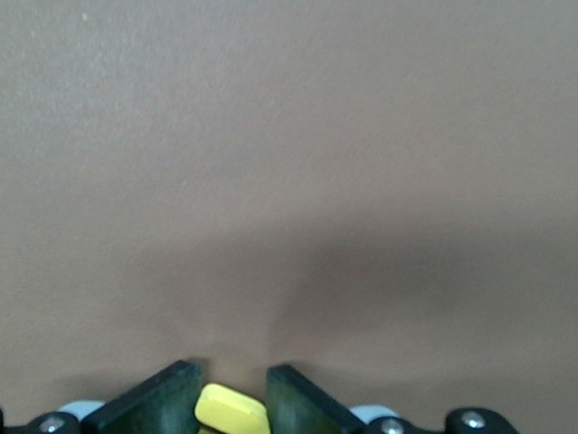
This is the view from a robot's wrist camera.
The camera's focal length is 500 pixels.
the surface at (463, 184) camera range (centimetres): 14.6
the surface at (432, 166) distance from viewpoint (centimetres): 14.6
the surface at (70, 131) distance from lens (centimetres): 14.3
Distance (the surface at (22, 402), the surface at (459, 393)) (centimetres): 13.2
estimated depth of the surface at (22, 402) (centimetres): 15.2
